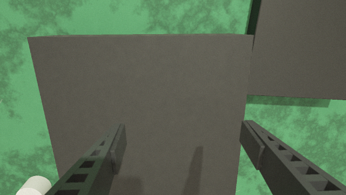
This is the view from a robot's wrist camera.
Query: How far must the end effector move forward until its tips are level with the cylinder at (35, 186)?
Result: Approx. 9.0 centimeters.
Query: Range to the box at (155, 103)?
Result: That's 18.6 centimeters.
Query: For alignment with the box at (155, 103), would you move the gripper left or right?
Result: Left, no doubt.
Query: Looking at this frame, should the TCP go left to align with the cylinder at (35, 186)? (Y/N)
Result: Y
Query: Looking through the gripper camera, what's the vertical distance between the gripper's aim line and the cylinder at (35, 186)?
Result: Moving 13.1 centimeters down aligns it.
